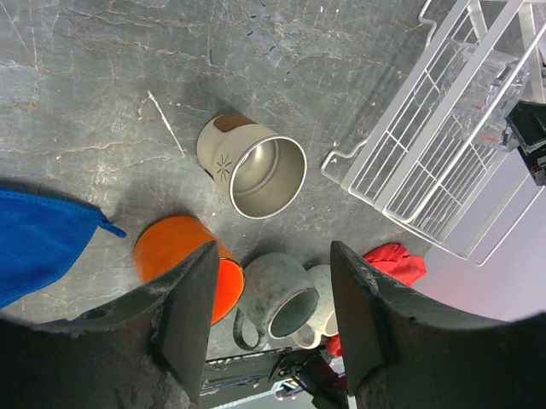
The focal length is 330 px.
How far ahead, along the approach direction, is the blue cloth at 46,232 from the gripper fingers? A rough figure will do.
3 in.
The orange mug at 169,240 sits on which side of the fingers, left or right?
Left.
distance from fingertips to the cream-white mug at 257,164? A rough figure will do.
8 in.
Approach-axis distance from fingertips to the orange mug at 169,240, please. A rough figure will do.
4 in.
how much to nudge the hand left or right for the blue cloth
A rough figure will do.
Left 7 in.
